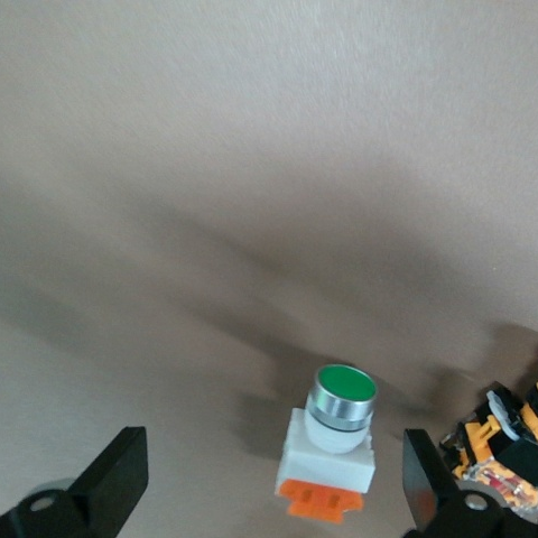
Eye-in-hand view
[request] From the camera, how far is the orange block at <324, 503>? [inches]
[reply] about 7.4 inches
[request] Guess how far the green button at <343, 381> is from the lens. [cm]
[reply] about 18.5 centimetres
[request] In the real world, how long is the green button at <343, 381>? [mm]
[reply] about 25 millimetres
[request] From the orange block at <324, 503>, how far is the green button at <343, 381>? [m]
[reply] about 0.055 metres
